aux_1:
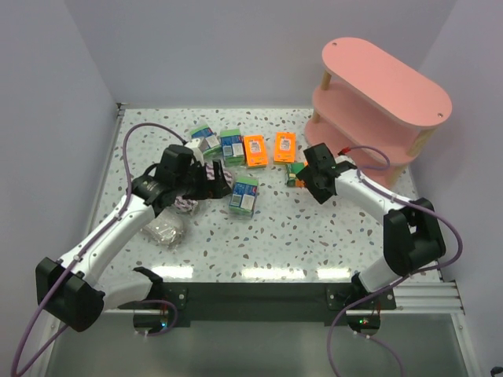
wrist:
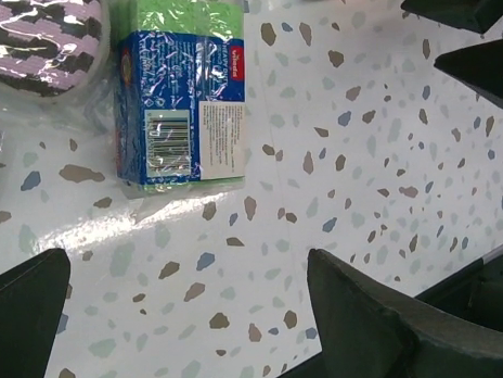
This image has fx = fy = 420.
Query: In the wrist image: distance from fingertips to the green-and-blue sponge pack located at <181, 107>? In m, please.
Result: 0.130
